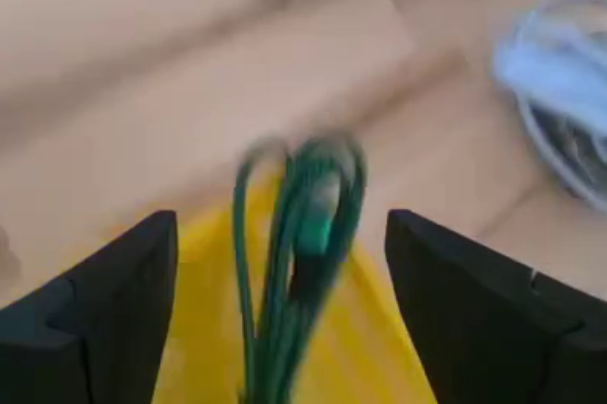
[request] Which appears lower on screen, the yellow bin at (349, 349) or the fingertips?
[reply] The yellow bin at (349, 349)
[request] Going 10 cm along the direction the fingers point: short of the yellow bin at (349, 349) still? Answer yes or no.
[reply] No
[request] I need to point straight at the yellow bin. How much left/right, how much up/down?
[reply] 2.9 cm right / 7.4 cm down
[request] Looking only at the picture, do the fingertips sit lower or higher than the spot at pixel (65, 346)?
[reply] Higher
